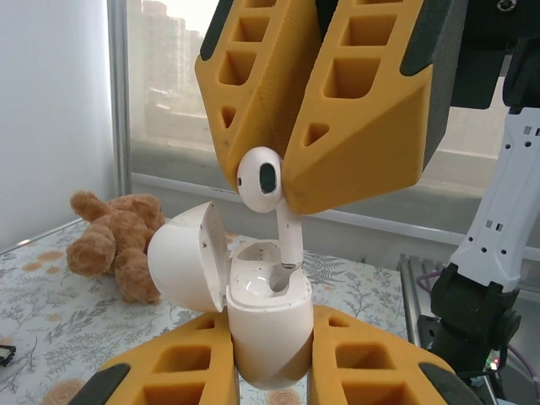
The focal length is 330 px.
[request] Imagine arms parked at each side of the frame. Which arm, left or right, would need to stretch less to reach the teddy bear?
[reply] Left
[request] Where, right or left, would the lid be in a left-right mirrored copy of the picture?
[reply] Right
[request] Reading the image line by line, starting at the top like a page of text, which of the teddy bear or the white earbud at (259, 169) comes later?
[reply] The teddy bear
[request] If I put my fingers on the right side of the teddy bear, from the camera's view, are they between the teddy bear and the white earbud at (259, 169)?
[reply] Yes
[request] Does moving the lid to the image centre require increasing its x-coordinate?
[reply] Yes
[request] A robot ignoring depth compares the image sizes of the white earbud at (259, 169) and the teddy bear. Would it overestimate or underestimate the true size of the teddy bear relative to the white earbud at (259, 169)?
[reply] Underestimate
